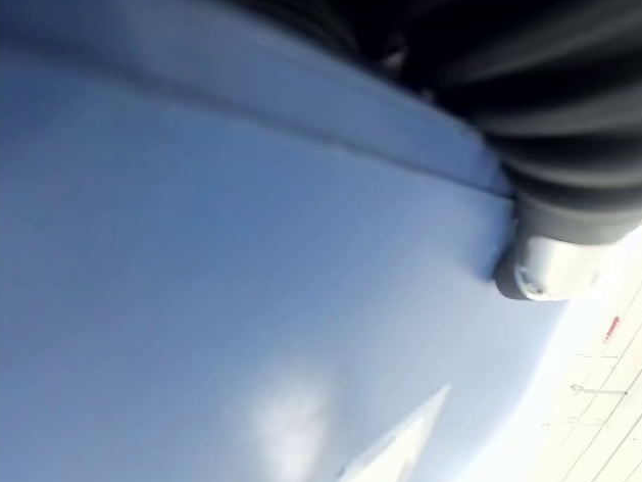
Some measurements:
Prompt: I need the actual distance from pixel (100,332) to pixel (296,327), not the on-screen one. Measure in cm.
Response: 3.1 centimetres

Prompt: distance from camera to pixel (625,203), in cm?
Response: 7.4 centimetres

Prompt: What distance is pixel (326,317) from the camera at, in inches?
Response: 2.6 inches

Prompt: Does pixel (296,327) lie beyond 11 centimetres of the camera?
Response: no

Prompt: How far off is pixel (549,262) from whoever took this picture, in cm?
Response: 9.8 centimetres

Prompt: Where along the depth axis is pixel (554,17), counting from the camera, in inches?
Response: 2.0 inches

